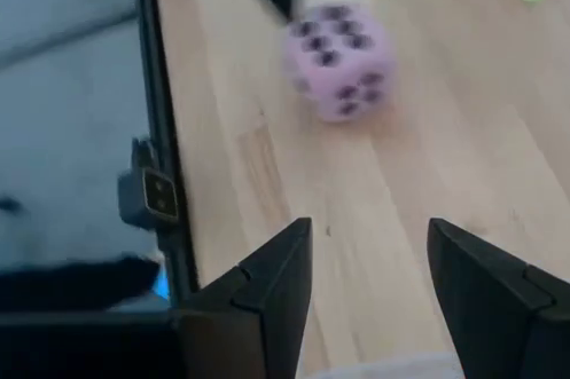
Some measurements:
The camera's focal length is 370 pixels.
1. If I'm the end effector, what's the offset to the pale pink die from my fingertips? Use millimeters.
Left 12 mm, up 29 mm and forward 217 mm.
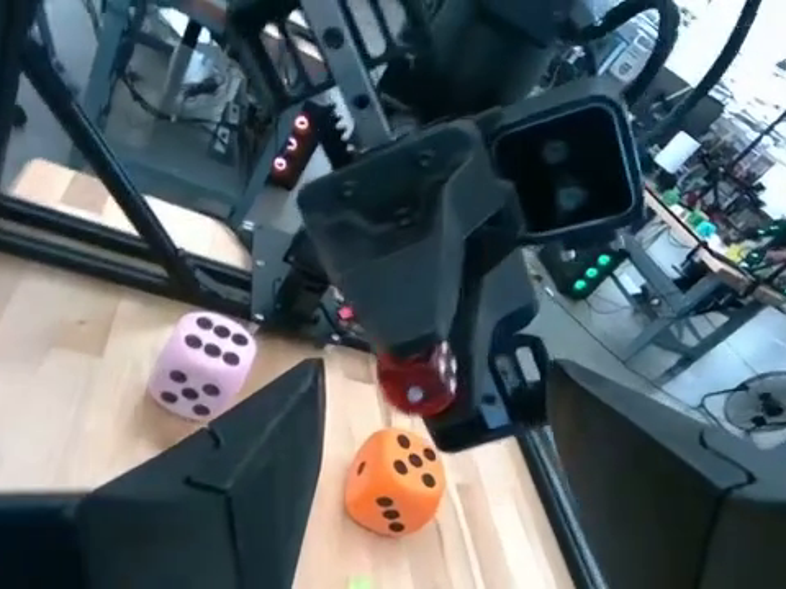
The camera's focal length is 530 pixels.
2. If I'm the end effector, what's the offset to the small orange translucent die at (398, 481) from my fingertips? Use millimeters.
Left 8 mm, down 297 mm and forward 322 mm.
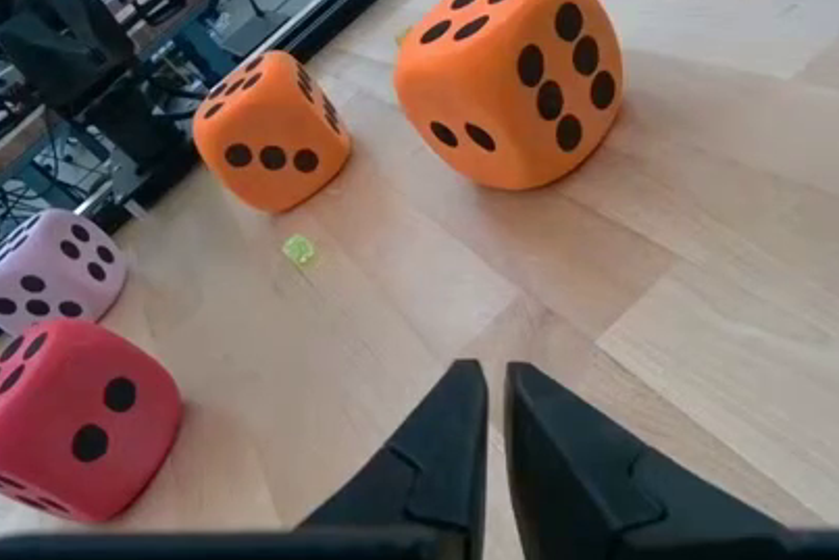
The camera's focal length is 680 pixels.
3. If I'm the end effector, what's the offset to the orange die at (511, 63) from my fingertips? Use millimeters.
Right 20 mm, up 40 mm and forward 199 mm.
